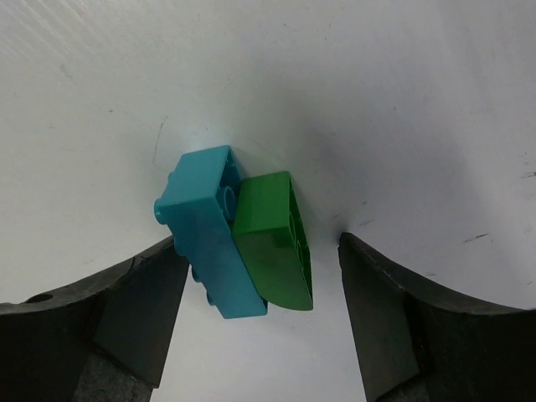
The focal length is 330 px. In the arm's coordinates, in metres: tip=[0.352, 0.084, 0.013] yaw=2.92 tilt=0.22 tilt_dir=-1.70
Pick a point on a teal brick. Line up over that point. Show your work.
Teal brick: pixel (209, 234)
Spot straight below the gripper: (262, 239)
Offset right in the image ≈ -0.015 m
Offset up in the image ≈ 0.029 m
Image right, in the arm's axes = (cos(yaw), sin(yaw)) = (cos(2.92), sin(2.92)) = (-0.976, 0.220)
Image up, in the arm's axes = (-sin(yaw), cos(yaw)) = (-0.220, -0.976)
Move = offset right × image right + offset up × image up = -0.015 × (-0.976, 0.220) + 0.029 × (-0.220, -0.976) = (0.008, -0.032) m
Target = tip + move = (0.352, 0.084) + (0.008, -0.032) = (0.360, 0.052) m
Distance to move = √(0.008² + (-0.032)²) = 0.033 m
Lined up before the move (within 0.02 m)? 0.033 ≥ 0.02, so no
